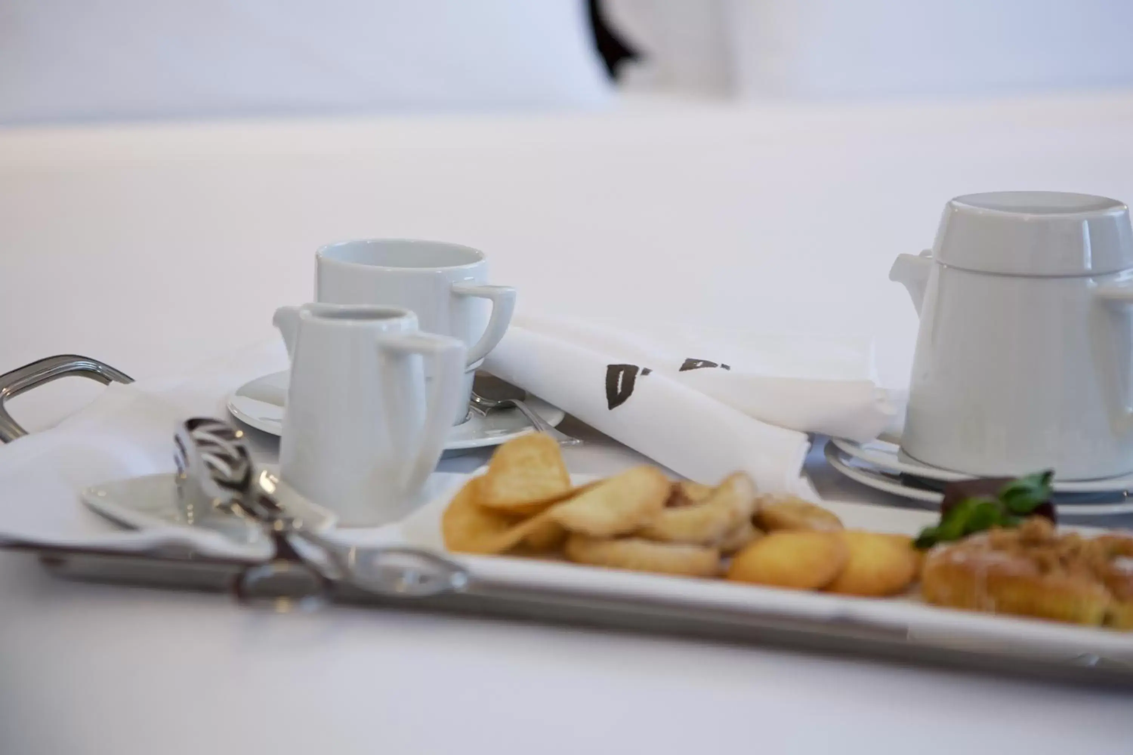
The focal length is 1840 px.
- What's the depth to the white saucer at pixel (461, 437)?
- 78.9 centimeters
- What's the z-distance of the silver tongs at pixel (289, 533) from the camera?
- 61.9 centimeters
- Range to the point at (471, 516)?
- 65.2 centimeters
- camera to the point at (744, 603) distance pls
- 59.6 centimeters
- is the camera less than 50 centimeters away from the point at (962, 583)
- no
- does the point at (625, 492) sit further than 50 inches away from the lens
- no
